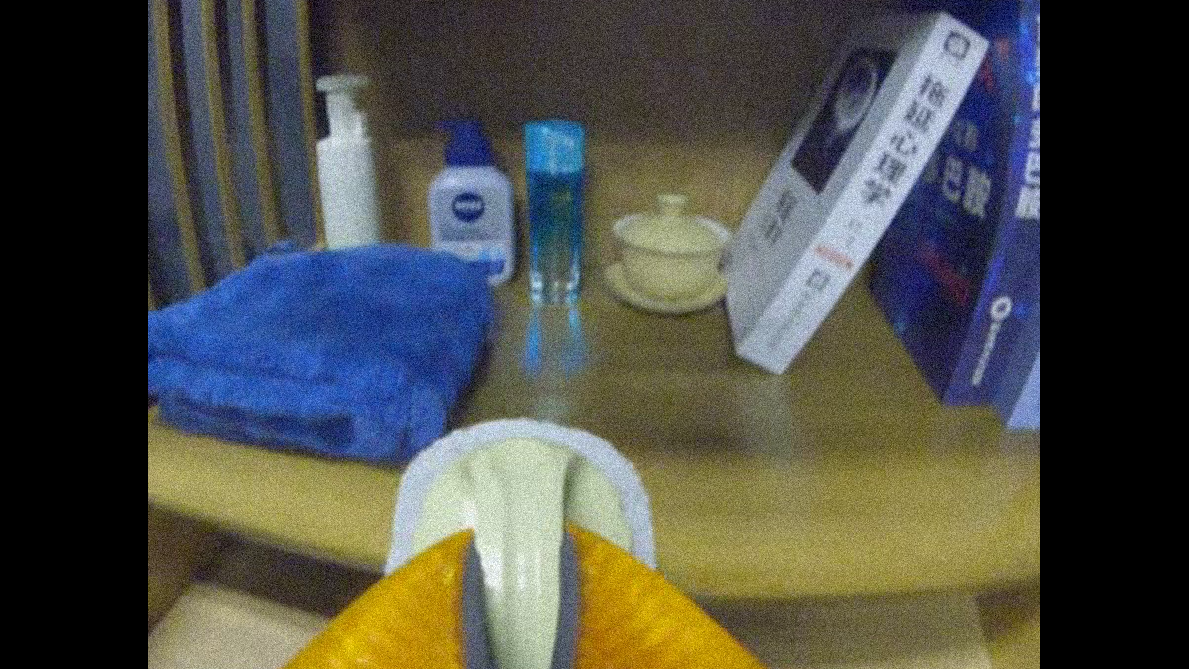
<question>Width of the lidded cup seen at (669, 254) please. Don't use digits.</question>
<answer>Seven centimetres</answer>
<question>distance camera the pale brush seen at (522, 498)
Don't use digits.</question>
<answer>Fourteen centimetres</answer>
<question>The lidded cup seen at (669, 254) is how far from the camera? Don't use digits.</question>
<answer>Forty-one centimetres</answer>
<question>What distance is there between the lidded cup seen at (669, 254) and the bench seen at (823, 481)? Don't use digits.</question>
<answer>Nineteen centimetres</answer>
